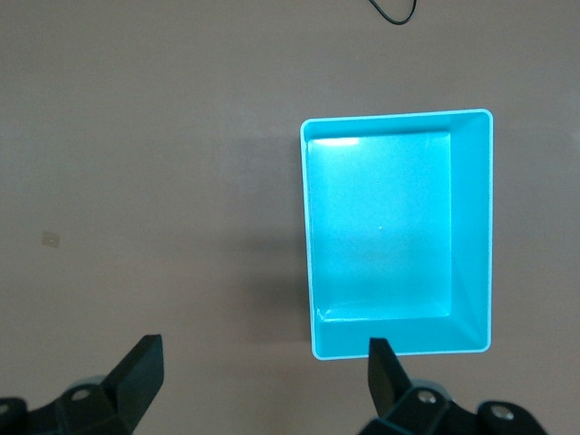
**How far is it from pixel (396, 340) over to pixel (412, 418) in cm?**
45

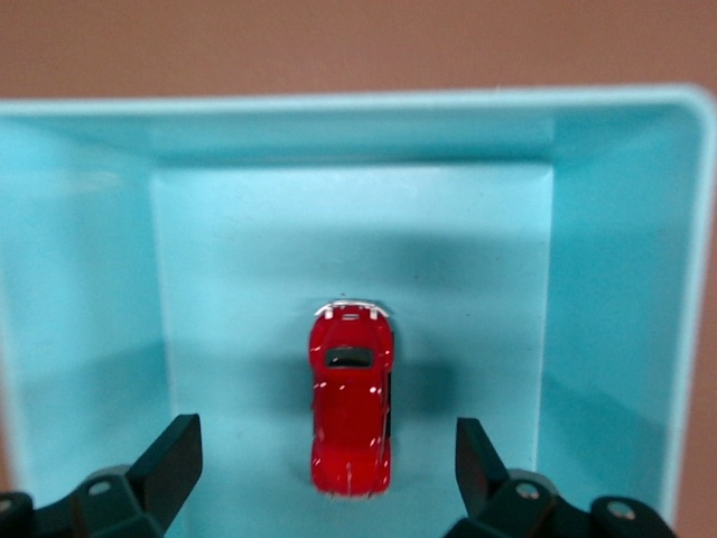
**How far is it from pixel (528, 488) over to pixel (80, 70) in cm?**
28

